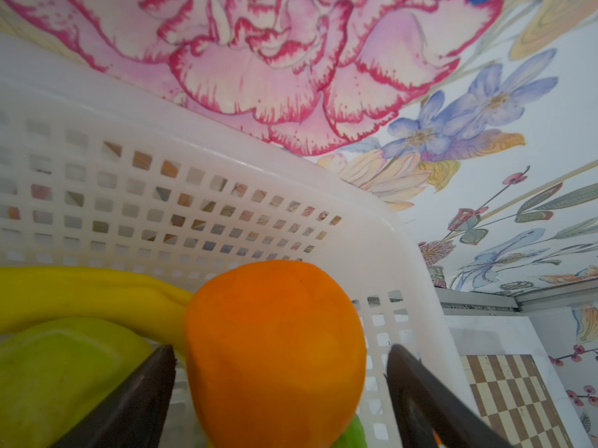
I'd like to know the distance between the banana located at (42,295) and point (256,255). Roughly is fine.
approx. 10 centimeters
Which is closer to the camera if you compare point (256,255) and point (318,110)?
point (318,110)
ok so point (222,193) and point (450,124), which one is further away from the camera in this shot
point (450,124)
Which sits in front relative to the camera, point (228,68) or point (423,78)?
point (228,68)
